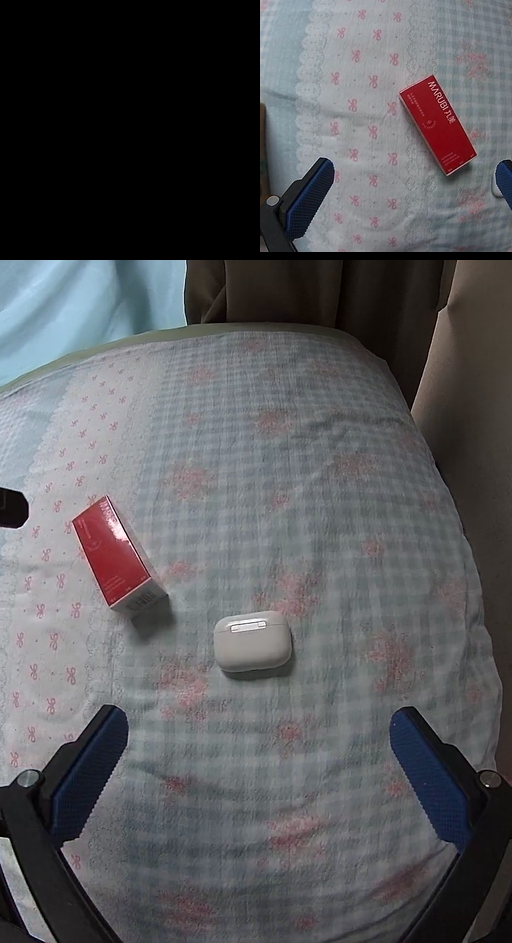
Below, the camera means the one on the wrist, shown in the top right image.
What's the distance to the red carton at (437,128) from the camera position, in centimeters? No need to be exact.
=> Roughly 19 cm.
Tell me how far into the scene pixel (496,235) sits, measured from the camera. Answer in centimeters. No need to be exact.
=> It's roughly 23 cm from the lens.
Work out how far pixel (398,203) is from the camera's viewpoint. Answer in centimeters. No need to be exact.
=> Roughly 24 cm from the viewpoint.
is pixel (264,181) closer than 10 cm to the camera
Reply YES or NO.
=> NO
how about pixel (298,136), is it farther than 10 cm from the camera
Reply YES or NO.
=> YES
